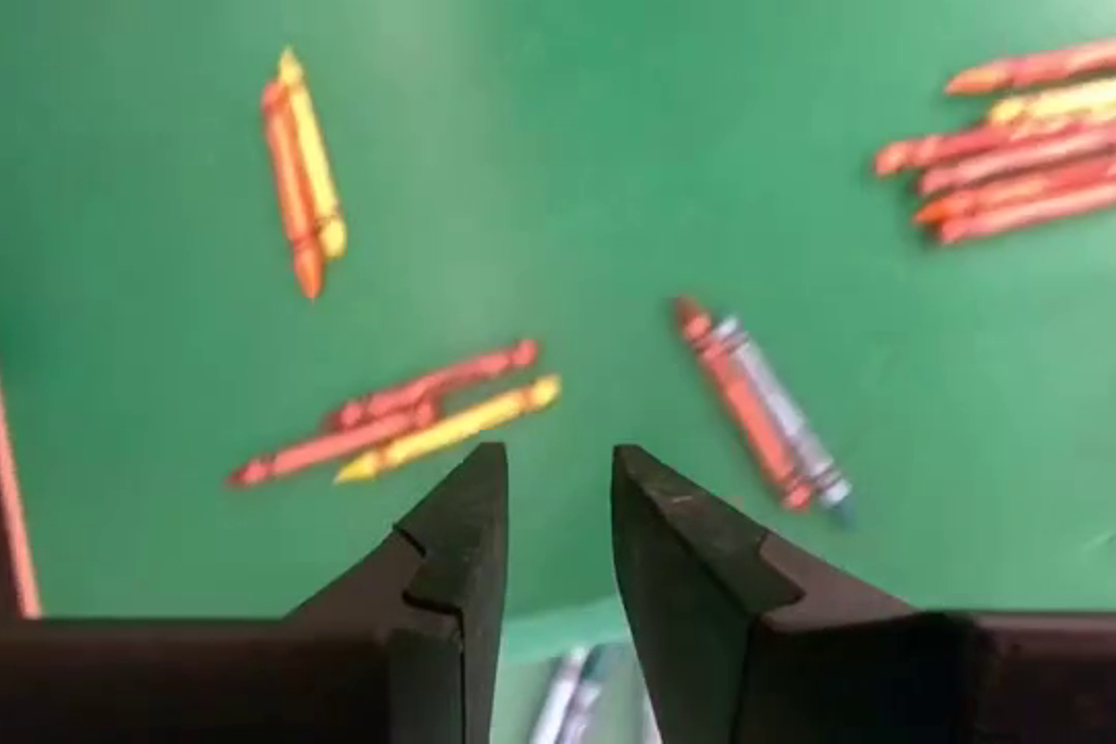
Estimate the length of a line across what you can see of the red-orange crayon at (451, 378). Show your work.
True size ≈ 8.8 cm
Edge pixels: (329, 421), (538, 348)
Size in pixels = √((538 − 329)² + (421 − 348)²) = 221 px
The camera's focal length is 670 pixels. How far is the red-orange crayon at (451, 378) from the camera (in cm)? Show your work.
Depth = focal length × true size / size in pixels = 670 × 8.8 / 221 = 26.7 cm
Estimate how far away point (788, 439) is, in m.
0.247
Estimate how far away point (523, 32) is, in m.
0.282
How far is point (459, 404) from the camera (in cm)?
26.5
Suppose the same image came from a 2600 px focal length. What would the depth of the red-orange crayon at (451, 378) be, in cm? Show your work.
Depth = focal length × true size / size in pixels = 2600 × 8.8 / 221 = 103.5 cm
